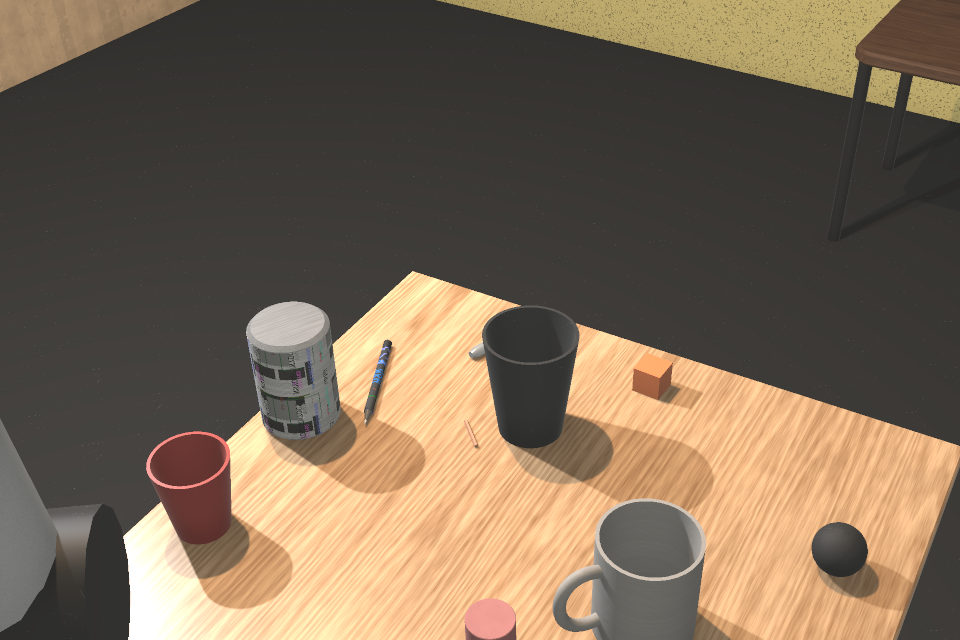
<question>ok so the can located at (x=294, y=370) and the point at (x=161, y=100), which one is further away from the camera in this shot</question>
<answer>The point at (x=161, y=100).</answer>
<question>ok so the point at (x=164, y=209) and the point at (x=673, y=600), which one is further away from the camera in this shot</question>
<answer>The point at (x=164, y=209).</answer>
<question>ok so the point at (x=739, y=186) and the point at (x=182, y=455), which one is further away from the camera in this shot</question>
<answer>The point at (x=739, y=186).</answer>
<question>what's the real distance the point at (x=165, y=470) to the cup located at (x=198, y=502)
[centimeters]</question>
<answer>5.4 centimeters.</answer>
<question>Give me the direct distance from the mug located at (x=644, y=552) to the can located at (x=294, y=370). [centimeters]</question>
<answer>34.1 centimeters.</answer>
